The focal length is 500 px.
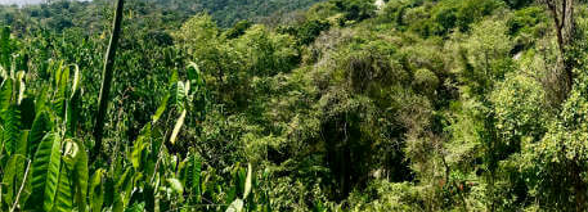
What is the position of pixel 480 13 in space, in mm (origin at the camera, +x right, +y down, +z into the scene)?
(10070, -4974, 25629)

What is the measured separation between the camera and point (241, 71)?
15750 millimetres

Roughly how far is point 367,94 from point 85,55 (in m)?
8.94

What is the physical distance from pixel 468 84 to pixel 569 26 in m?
5.92

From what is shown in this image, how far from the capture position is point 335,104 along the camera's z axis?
50.8ft

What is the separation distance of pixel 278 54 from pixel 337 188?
16.8 feet

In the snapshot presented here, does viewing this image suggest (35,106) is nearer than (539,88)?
Yes

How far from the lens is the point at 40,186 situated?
1.02 metres

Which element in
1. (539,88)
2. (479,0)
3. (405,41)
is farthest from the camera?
(479,0)

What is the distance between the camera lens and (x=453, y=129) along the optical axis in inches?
501

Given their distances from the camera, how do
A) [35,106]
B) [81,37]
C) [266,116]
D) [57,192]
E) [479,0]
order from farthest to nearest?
[479,0] > [266,116] > [81,37] > [35,106] > [57,192]

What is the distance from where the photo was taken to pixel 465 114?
1248cm

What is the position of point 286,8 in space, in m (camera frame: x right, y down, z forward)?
(-0.66, -12.83, 65.32)

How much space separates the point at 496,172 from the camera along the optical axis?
10.8m

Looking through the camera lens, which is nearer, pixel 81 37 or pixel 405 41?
pixel 81 37

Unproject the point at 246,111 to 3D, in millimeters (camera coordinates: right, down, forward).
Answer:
(-1306, 118, 15143)

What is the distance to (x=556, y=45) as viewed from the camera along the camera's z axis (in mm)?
10527

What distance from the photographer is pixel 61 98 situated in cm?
152

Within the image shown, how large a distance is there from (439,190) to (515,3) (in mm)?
20114

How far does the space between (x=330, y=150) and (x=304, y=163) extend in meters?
1.67

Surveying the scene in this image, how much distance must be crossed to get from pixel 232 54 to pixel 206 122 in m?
4.62

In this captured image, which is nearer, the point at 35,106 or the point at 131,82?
the point at 35,106

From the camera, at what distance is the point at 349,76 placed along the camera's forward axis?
1627cm
